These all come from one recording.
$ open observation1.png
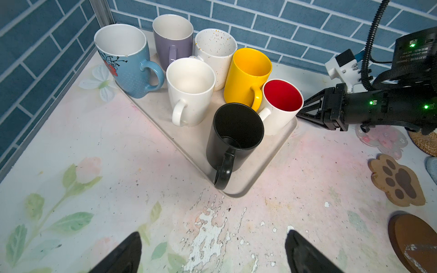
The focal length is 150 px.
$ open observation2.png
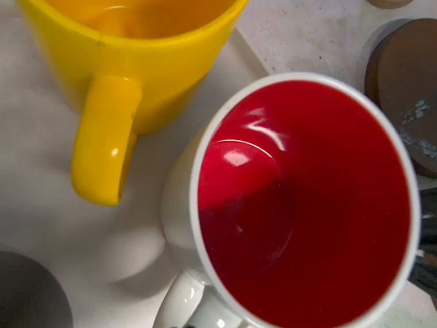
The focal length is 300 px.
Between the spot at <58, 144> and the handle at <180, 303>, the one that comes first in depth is the handle at <180, 303>.
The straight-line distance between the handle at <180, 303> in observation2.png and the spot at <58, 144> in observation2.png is 102 mm.
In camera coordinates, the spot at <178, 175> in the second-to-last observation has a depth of 288 mm.
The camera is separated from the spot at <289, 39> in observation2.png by 213 mm.
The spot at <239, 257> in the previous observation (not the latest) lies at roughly 247 mm from the camera.
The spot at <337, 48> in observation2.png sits 225 mm from the camera.
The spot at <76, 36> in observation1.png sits 403 mm from the camera.
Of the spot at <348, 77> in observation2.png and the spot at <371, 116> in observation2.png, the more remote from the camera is the spot at <348, 77> in observation2.png.
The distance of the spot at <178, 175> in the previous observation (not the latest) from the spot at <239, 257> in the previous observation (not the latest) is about 163 mm.
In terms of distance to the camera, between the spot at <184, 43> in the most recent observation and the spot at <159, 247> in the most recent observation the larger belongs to the spot at <159, 247> in the most recent observation.
